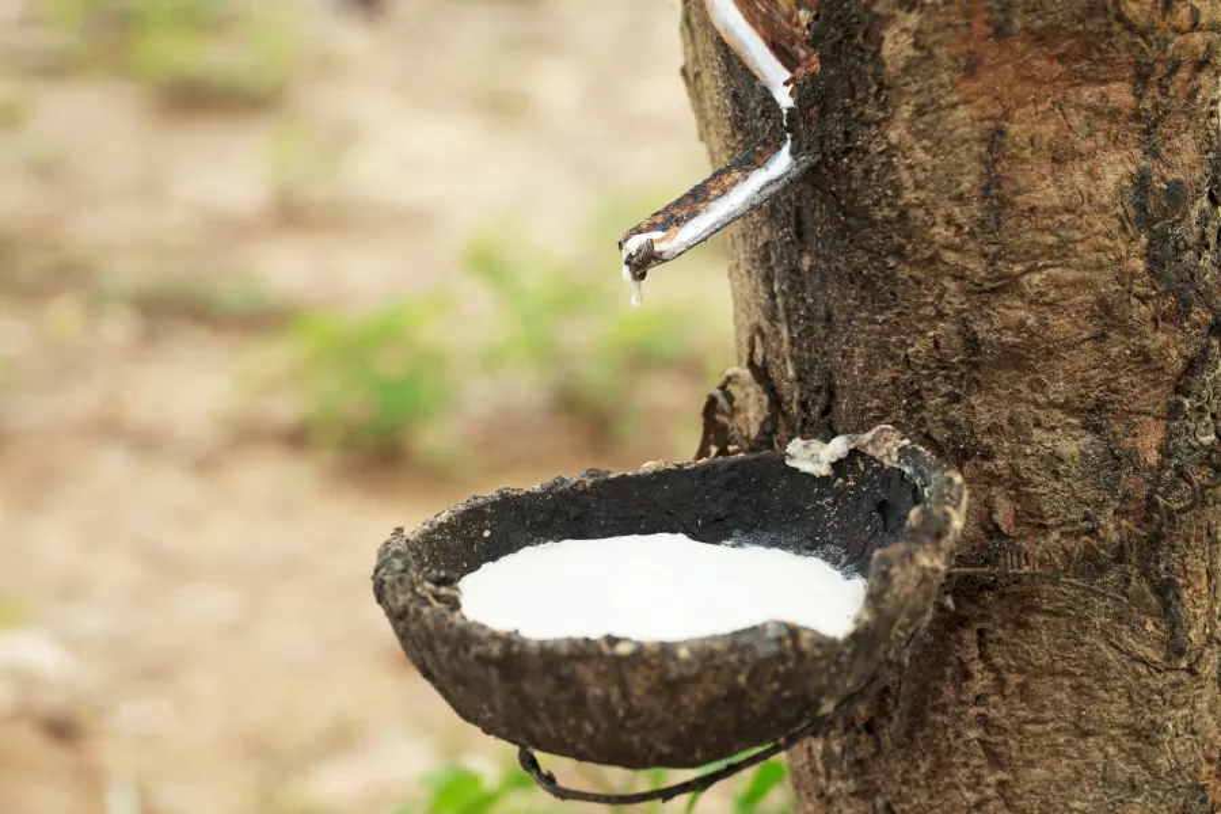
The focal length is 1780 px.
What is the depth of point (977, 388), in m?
0.43
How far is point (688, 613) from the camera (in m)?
0.40
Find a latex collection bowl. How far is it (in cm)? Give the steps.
Position in the image: (703, 674)
Opposite edges: (410, 658), (955, 540)
Apparent size = √((955 - 410)² + (658 - 540)²) = 558 px
Real size ≈ 11.6 cm
Distance = focal length × real size / apparent size = 1780 × 11.6 / 558 = 37.0 cm
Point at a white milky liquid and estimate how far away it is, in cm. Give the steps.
Position in the image: (658, 592)
Opposite edges: (459, 584), (862, 592)
Apparent size = √((862 - 459)² + (592 - 584)²) = 403 px
Real size ≈ 9.3 cm
Distance = focal length × real size / apparent size = 1780 × 9.3 / 403 = 41.1 cm
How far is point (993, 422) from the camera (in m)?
0.43
